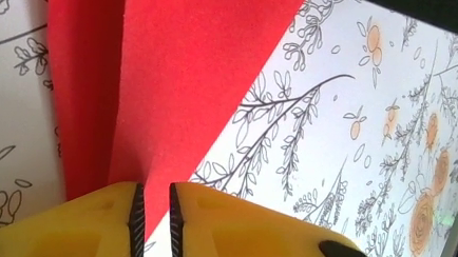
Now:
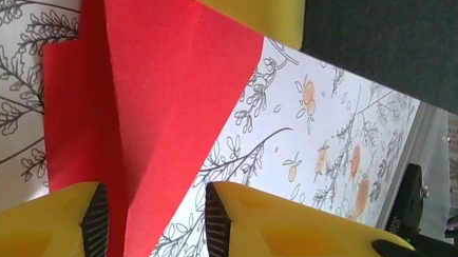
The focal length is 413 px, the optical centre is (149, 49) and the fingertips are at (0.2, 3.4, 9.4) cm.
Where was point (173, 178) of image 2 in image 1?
[205, 109]
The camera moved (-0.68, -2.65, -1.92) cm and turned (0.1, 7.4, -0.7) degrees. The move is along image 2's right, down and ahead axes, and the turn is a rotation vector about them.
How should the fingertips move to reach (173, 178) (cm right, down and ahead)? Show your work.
Match in image 1: (205, 109)
Lens distortion: small
Without the rotation = (205, 109) rotated by (-0.1, -7.4, 0.7) degrees = (151, 110)
Shift in y = 110 - 178 = -68 px
Pixels from centre = 110 - 49 = 61 px
Depth = (focal length * move down - pixels from centre * move ahead) / shift = (413 * (-2.65) - 61 * (-1.92)) / (-68) = (-1094.45 - (-117.12)) / (-68) = -977.33 / (-68) = 14.4 cm
Right of the camera = (x - centre x) * depth / focal length = (173 - 149) * 14.4 / 413 = 0.8 cm
Down from the camera = (y - centre y) * depth / focal length = (178 - 49) * 14.4 / 413 = 4.5 cm
From the fingertips = (right, down, depth) - fingertips = (0.8, 4.5, 14.4) - (0.2, 3.4, 9.4) = (0.6, 1.1, 5.0) cm
Between the fingers? no
